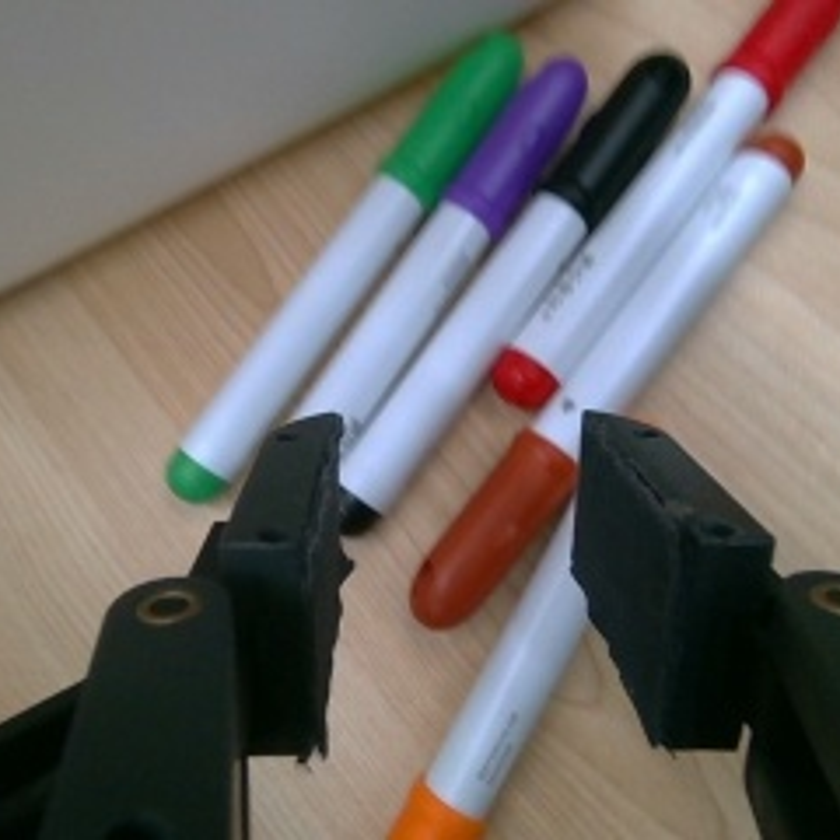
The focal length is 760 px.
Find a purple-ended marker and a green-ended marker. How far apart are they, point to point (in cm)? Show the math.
Purple-ended marker: pixel (491, 187), depth ≈ 17.3 cm
Green-ended marker: pixel (470, 96), depth ≈ 17.7 cm
Offset across the image ≈ 2.3 cm
Depth offset = 17.7 - 17.3 = 0.4 cm
Total distance = √(offset across the image² + depth offset²) = √(2.3² + 0.4²) = 2.3 cm
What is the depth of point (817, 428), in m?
0.167
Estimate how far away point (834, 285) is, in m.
0.173
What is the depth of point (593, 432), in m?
0.095
